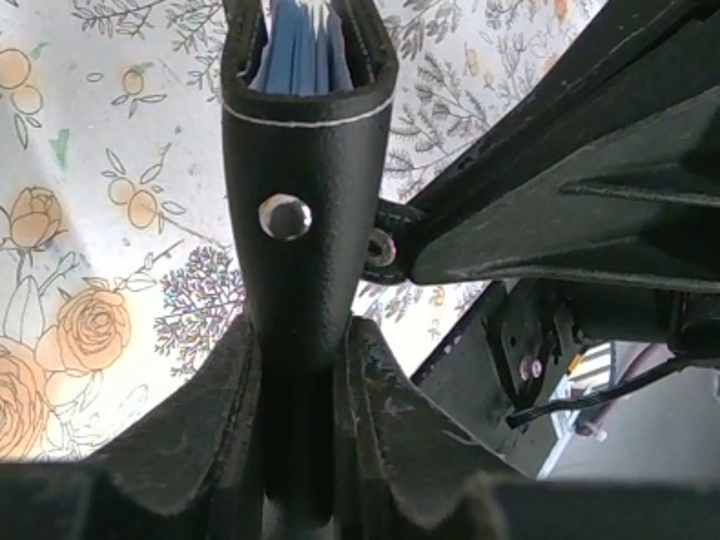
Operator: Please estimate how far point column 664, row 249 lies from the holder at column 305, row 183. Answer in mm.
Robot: 110 millimeters.
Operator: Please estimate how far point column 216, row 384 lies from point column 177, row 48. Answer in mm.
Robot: 195 millimeters.
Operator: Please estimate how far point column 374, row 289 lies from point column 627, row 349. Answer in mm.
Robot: 284 millimeters.
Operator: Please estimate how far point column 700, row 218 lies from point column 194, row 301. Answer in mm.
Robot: 168 millimeters.
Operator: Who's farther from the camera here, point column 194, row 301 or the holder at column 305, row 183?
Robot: Point column 194, row 301.
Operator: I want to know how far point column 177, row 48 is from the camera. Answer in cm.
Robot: 26.9 centimeters.
